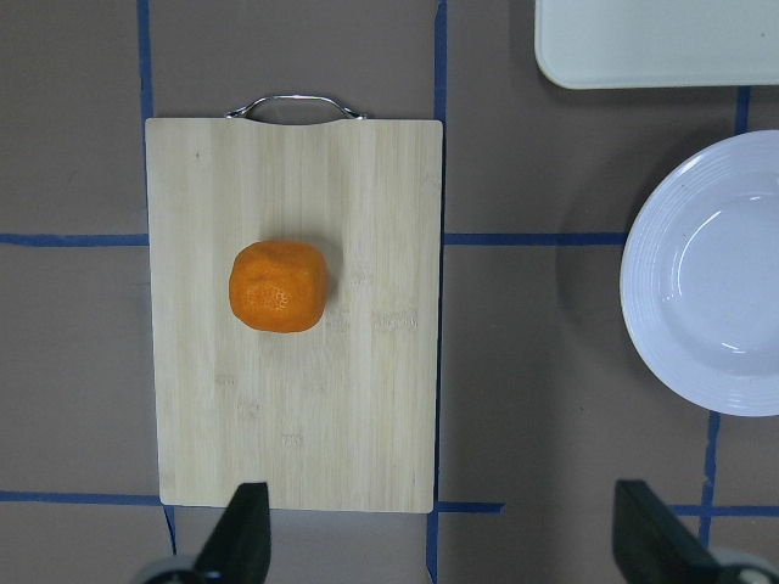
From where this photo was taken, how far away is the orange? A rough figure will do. Approximately 41 centimeters
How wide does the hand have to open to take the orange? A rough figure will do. Approximately 7 centimeters
